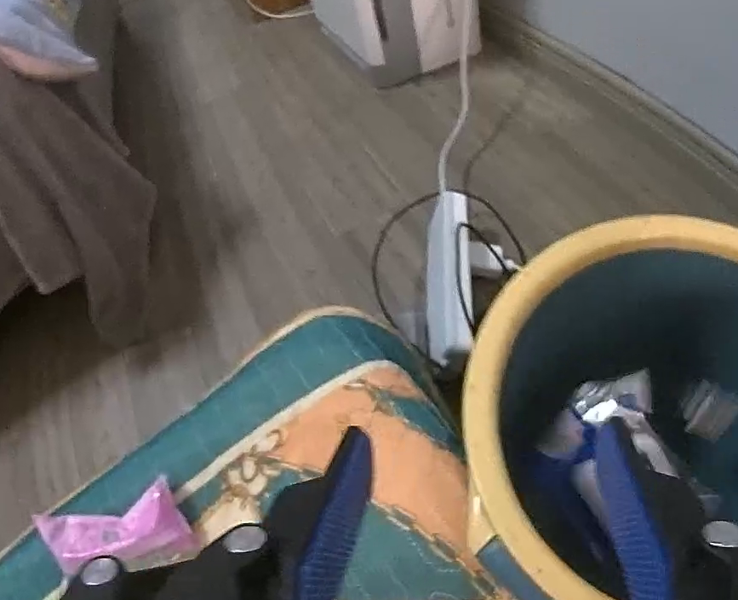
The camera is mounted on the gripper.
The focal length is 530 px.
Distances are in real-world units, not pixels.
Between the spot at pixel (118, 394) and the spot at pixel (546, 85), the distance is 0.863 m.
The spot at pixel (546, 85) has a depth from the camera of 0.853 m.
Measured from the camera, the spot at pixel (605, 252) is 0.294 m away.
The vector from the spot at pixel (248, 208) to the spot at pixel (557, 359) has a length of 0.626 m.
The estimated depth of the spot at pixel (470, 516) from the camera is 0.228 m.
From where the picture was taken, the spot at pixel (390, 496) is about 0.269 m away.
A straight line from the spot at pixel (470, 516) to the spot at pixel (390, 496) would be 0.055 m long.
